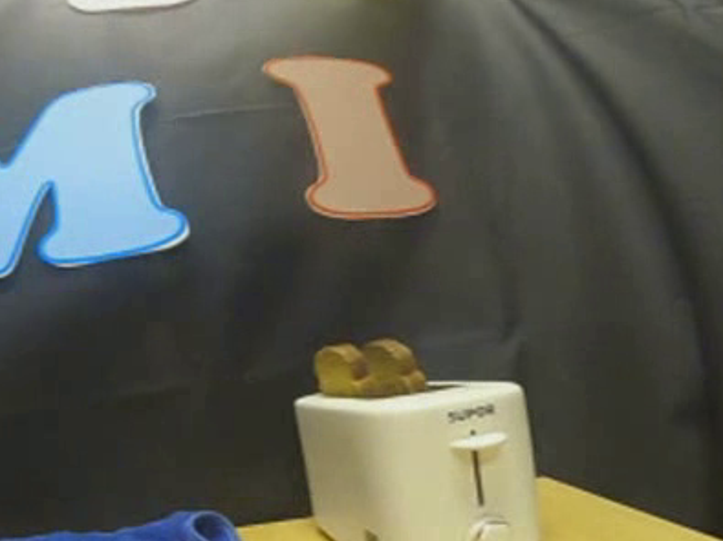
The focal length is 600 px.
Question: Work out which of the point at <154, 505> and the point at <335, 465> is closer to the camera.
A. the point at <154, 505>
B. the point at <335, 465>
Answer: B

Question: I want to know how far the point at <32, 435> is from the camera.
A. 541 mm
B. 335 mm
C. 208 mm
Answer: A

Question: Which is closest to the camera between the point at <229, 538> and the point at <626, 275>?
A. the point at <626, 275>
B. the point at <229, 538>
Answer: B

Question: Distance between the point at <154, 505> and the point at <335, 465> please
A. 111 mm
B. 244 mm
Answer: B

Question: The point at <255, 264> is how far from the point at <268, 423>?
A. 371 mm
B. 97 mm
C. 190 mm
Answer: C

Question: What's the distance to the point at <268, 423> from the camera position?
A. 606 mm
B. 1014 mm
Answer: A

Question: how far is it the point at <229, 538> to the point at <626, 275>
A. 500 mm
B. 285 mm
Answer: A

